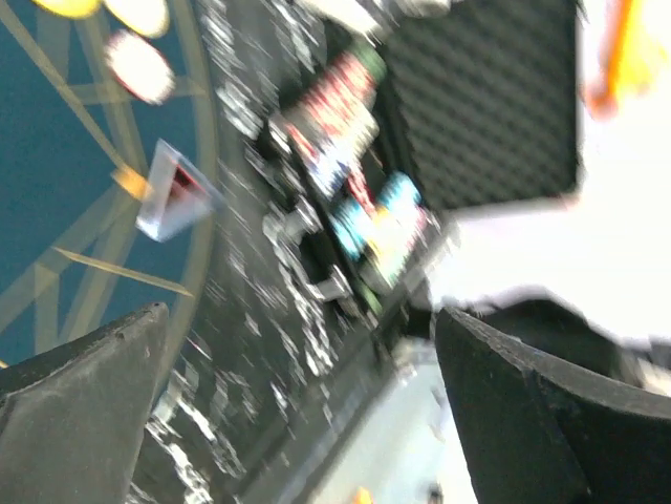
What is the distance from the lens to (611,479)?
2.61 inches

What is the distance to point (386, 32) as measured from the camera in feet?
1.734

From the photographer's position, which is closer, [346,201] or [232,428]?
[232,428]

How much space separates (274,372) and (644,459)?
0.455 meters

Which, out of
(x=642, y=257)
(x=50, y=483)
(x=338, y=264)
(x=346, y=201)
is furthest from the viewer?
(x=642, y=257)

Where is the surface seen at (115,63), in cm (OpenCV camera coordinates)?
(-15.1, -12.9, 30.1)

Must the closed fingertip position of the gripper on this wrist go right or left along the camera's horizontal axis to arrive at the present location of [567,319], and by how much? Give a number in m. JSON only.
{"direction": "right", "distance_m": 0.183}

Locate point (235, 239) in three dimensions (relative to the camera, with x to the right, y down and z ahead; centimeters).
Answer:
(-9.4, -1.1, 42.1)

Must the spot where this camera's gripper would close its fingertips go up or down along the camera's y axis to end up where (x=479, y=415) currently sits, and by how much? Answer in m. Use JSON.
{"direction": "down", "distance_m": 0.021}

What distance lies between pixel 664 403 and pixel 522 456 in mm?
29

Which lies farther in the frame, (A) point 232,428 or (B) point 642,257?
(B) point 642,257

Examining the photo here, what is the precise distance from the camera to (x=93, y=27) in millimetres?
286

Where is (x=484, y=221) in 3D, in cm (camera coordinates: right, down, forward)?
(29.7, -6.2, 92.8)

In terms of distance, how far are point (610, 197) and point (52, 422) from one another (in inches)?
34.52

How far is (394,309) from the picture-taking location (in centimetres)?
73.2

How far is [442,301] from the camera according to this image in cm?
91.2

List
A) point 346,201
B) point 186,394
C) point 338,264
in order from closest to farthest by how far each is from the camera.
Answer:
1. point 186,394
2. point 338,264
3. point 346,201

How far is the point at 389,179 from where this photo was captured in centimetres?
63.9

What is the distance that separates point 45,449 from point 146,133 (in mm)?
292

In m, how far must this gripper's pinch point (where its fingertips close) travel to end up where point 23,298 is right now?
0.215

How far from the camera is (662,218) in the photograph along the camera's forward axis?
0.756m

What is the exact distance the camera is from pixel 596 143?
0.754 metres

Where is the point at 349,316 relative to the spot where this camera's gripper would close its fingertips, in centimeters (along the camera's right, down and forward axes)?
(3.0, 6.8, 46.8)

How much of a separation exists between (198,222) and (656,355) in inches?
14.72

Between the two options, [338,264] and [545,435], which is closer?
[545,435]

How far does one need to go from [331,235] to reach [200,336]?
17.5 cm

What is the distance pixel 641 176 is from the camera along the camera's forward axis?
74.3 cm
